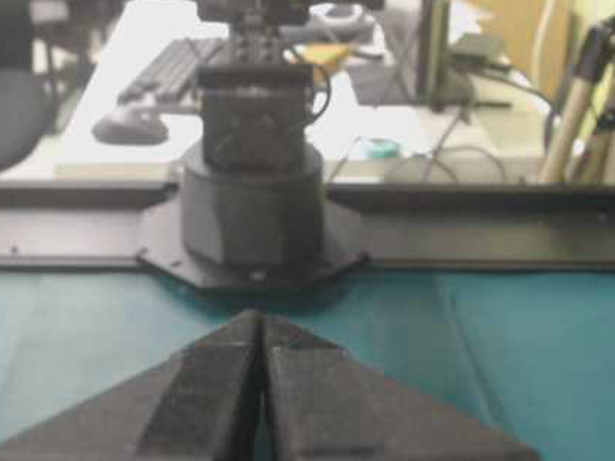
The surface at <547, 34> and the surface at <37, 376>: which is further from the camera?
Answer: The surface at <547, 34> is more distant.
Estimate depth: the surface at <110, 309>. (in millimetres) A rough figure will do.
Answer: Roughly 651 mm from the viewpoint.
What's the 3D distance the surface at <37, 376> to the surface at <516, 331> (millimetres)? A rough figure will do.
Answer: About 306 mm, straight-line.
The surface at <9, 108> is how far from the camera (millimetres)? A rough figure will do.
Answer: About 1725 mm.
